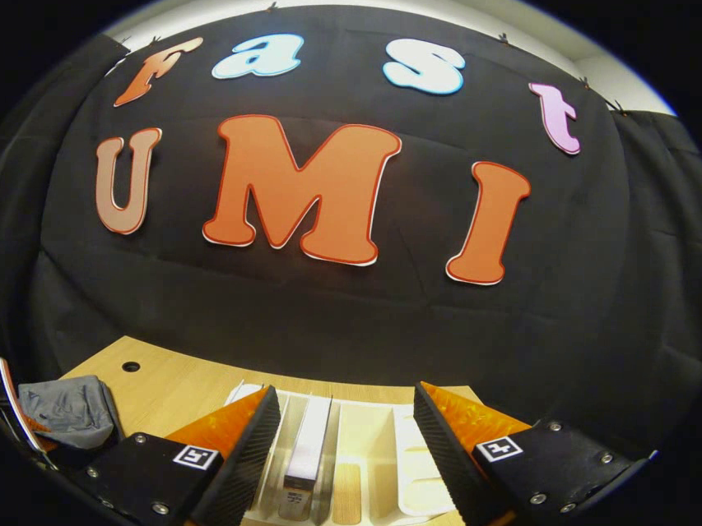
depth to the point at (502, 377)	637 mm
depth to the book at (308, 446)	191 mm
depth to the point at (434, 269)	534 mm
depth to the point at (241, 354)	617 mm
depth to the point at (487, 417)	88 mm
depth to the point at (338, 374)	630 mm
